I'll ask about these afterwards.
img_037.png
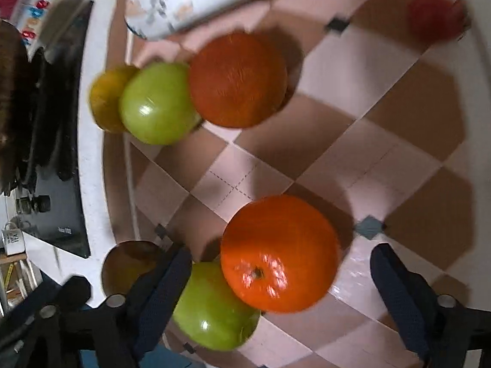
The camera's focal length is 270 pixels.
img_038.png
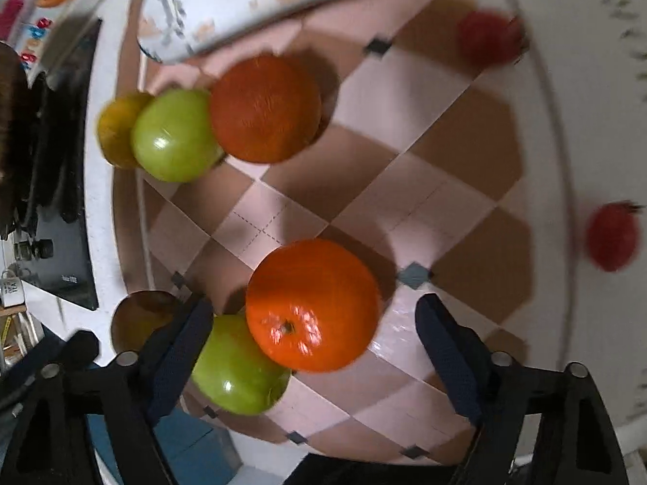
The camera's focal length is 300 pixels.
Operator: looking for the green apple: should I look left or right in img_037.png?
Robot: Left.
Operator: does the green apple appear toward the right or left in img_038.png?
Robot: Left.
